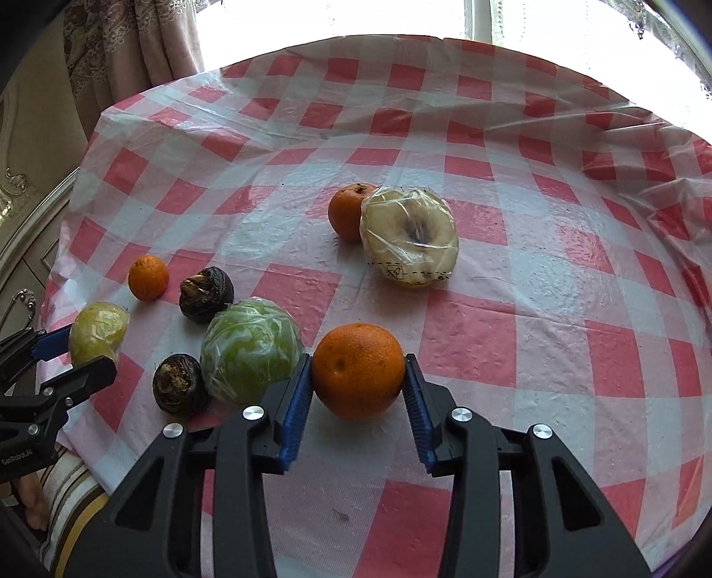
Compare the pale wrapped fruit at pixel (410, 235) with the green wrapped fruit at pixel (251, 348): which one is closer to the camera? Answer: The green wrapped fruit
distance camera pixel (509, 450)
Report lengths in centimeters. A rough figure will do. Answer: 6 cm
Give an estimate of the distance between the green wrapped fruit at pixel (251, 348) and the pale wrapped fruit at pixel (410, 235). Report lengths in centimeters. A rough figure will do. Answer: 10 cm
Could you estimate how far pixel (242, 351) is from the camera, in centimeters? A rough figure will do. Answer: 11 cm
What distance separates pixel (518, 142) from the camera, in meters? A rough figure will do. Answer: 0.31 m
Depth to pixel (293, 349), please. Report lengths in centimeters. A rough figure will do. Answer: 13 cm
